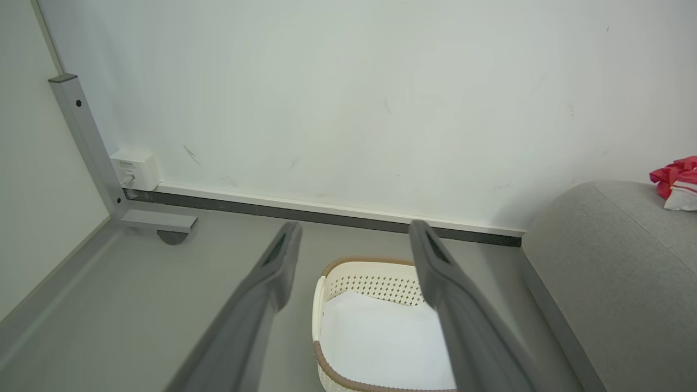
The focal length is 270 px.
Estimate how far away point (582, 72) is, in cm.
55.0
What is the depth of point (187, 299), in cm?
55.7
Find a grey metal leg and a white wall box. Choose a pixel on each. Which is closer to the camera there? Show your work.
Grey metal leg: at (82, 136), depth ≈ 47.6 cm
White wall box: at (135, 170), depth ≈ 65.7 cm
Comparison: 47.6 < 65.7
Closer: grey metal leg
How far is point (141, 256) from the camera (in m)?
0.620
